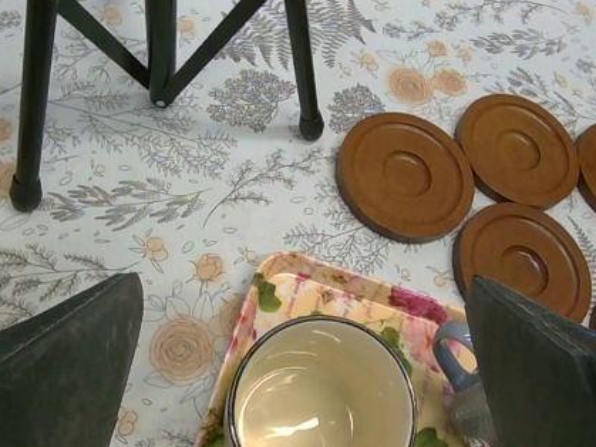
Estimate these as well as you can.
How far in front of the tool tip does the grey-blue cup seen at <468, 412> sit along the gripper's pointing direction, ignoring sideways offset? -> 4.0 centimetres.
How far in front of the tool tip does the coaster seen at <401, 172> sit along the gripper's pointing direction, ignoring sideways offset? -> 22.2 centimetres.
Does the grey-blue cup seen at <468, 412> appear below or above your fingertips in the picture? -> Below.
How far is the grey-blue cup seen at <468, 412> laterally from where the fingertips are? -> Right by 9.3 centimetres.
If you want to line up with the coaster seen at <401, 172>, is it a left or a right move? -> Right.
